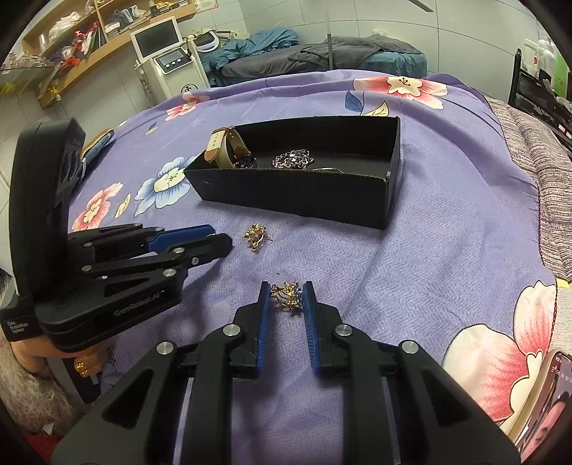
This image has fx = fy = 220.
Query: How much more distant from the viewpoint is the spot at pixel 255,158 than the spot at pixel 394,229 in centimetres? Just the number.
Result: 12
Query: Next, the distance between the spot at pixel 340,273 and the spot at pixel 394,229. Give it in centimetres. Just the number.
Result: 5
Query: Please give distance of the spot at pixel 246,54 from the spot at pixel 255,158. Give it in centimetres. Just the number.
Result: 177
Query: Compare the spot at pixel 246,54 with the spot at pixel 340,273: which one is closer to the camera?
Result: spot at pixel 340,273
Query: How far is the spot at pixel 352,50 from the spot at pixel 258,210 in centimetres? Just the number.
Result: 82
